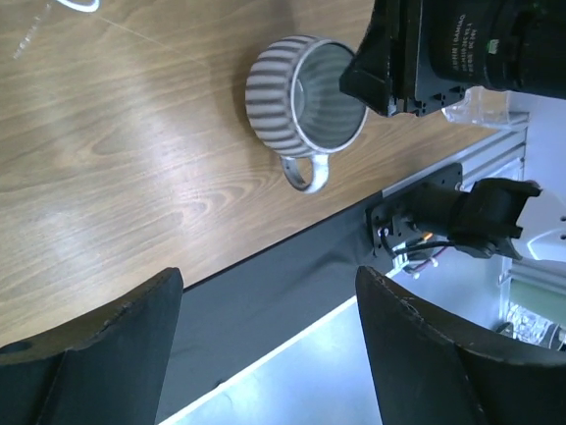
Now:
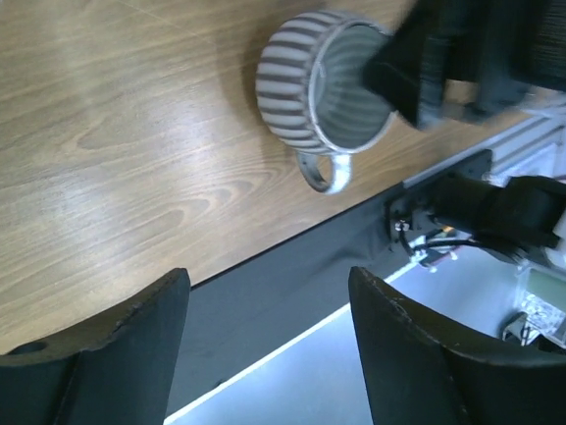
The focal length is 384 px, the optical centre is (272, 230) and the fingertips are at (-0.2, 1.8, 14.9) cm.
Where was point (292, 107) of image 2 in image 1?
[276, 110]
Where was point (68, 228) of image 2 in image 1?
[81, 225]
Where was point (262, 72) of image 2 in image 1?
[250, 83]
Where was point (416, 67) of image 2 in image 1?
[381, 69]
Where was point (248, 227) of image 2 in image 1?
[242, 229]
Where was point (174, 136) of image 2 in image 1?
[174, 145]
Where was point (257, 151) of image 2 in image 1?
[247, 160]
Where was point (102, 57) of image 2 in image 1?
[114, 76]
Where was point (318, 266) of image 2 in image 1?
[308, 269]
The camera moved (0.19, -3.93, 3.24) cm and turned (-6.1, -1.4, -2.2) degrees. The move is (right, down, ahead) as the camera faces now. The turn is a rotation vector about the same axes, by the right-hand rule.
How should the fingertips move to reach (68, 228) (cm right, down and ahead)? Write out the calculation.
Same point in image 1: (81, 225)
Lens distortion: small
Without the rotation = (81, 225) rotated by (6.1, 1.4, 2.2) degrees = (92, 177)
Parallax in y = 177 - 228 = -51 px
Pixels from centre = 177 - 230 = -53 px
Depth = (focal length * move down - pixels from centre * move ahead) / parallax = (384 * (-3.93) - (-53) * 3.24) / (-51) = (-1509.12 - (-171.72)) / (-51) = -1337.4 / (-51) = 26.2 cm
Right of the camera = (x - centre x) * depth / focal length = (68 - 272) * 26.2 / 384 = -13.9 cm
Down from the camera = (y - centre y) * depth / focal length = (228 - 230) * 26.2 / 384 = -0.1 cm
From the fingertips = (right, down, depth) - fingertips = (-13.9, -0.1, 26.2) - (-0.2, 1.8, 14.9) = (-13.7, -1.9, 11.3) cm
If I closed now, would that point be between the fingertips? no
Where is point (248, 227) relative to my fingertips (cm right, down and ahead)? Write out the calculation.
Same point in image 1: (242, 229)
Lens distortion: small
Without the rotation = (242, 229) rotated by (6.1, 1.4, 2.2) degrees = (252, 187)
Parallax in y = 187 - 227 = -40 px
Pixels from centre = 187 - 230 = -43 px
Depth = (focal length * move down - pixels from centre * move ahead) / parallax = (384 * (-3.93) - (-43) * 3.24) / (-40) = (-1509.12 - (-139.32)) / (-40) = -1369.8 / (-40) = 34.2 cm
Right of the camera = (x - centre x) * depth / focal length = (248 - 272) * 34.2 / 384 = -2.1 cm
Down from the camera = (y - centre y) * depth / focal length = (227 - 230) * 34.2 / 384 = -0.3 cm
From the fingertips = (right, down, depth) - fingertips = (-2.1, -0.3, 34.2) - (-0.2, 1.8, 14.9) = (-1.9, -2.1, 19.3) cm
If I closed now, would that point be between the fingertips? no
